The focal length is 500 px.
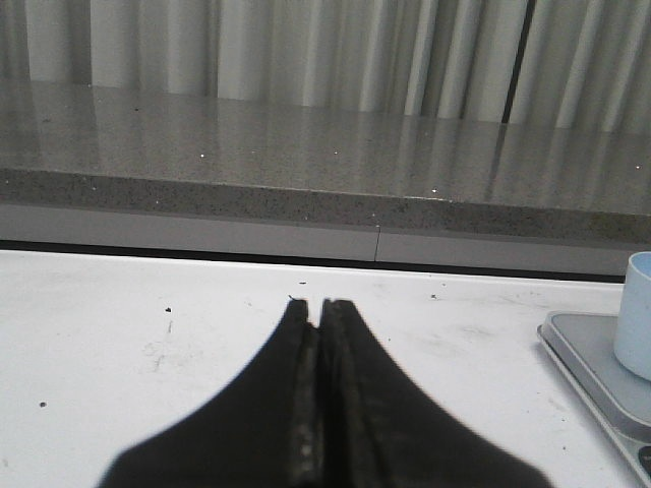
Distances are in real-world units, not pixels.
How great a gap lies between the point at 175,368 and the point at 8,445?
12.0 centimetres

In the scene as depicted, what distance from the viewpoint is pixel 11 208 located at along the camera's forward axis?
1.844 ft

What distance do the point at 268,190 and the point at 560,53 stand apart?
936 millimetres

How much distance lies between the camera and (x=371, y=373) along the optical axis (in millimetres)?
83

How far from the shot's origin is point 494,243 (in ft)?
1.996

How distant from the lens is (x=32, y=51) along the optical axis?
1.034 meters

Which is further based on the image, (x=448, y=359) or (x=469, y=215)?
(x=469, y=215)

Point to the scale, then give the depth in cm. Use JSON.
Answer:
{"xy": [595, 371], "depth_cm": 39.0}

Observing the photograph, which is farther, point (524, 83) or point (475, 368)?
point (524, 83)

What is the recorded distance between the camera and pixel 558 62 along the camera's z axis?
3.880ft

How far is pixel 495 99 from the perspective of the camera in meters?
1.174

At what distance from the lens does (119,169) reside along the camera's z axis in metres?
0.573

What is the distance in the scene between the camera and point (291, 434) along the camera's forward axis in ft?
0.209

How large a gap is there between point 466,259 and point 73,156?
0.495 metres

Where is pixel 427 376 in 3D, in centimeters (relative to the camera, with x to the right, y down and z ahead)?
(8.6, 13.2, 42.4)

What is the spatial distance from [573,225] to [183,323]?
1.487 feet

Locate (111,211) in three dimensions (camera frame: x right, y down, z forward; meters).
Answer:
(-0.244, -0.011, 0.569)

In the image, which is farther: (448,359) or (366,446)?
(448,359)
